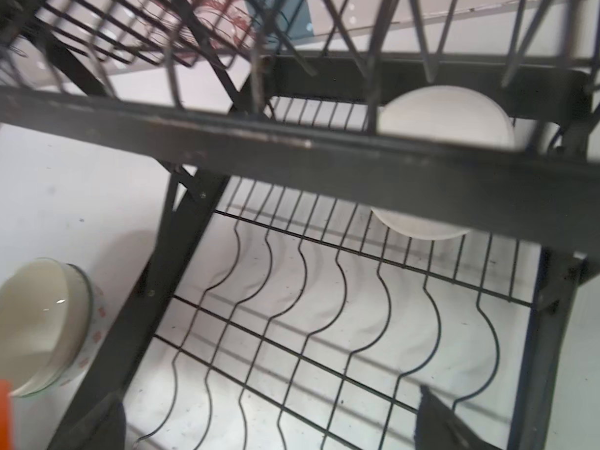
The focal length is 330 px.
How far is pixel (x=520, y=350) away from the white bowl at (x=444, y=117), in cm? Answer in a sentence. Answer: They're about 15.8 centimetres apart.
The white bowl at (x=444, y=117) — depth, in cm? Tell me briefly. Answer: 25.2 centimetres or so.
For the log: distance between pixel (x=582, y=418) and pixel (x=37, y=225), in cm? Tell me briefly. Answer: Around 60.4 centimetres.
Does pixel (x=66, y=49) lie farther from the camera than pixel (x=37, y=225)? True or false? Answer: false
Which one is closer to the lens, pixel (x=92, y=230) or pixel (x=216, y=218), in this image? Answer in a sentence. Answer: Pixel (x=216, y=218) sits closer.
Does pixel (x=520, y=350) fall at a range of less than 16 centimetres from the camera? True or false? Answer: false
What's the camera depth reading for pixel (x=582, y=418), in cm? Answer in a sentence. Answer: It's roughly 22.8 centimetres from the lens.
